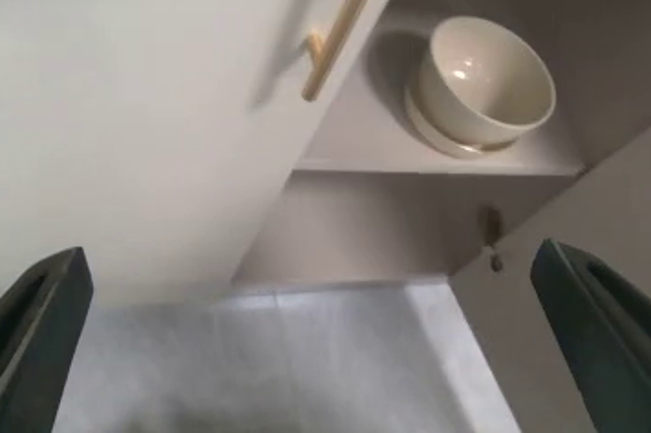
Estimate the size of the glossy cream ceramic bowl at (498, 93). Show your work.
Physical span ≈ 13.8 cm
Endpoints: (425, 57), (548, 118)
Span in pixels = √((548 − 425)² + (118 − 57)²) = 137 px
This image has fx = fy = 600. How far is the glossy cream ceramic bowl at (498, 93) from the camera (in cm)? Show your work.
Depth = focal length × physical span / span in pixels = 600 × 13.8 / 137 = 60.4 cm
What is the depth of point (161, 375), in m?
0.852
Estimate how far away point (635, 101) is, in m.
0.615
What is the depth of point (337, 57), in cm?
39.0
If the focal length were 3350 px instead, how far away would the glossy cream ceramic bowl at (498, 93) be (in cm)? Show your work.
Depth = focal length × physical span / span in pixels = 3350 × 13.8 / 137 = 337.4 cm
